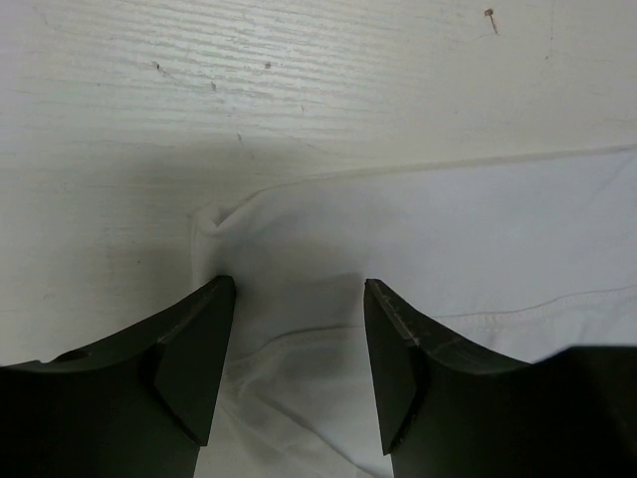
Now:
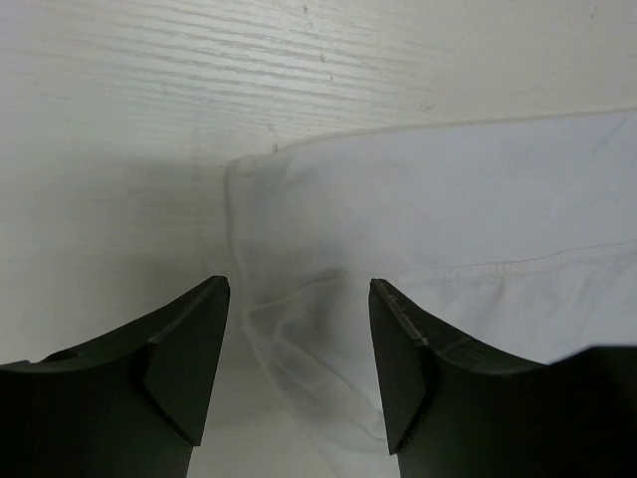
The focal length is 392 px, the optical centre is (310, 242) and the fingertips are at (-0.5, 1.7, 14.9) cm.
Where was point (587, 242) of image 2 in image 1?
[582, 289]
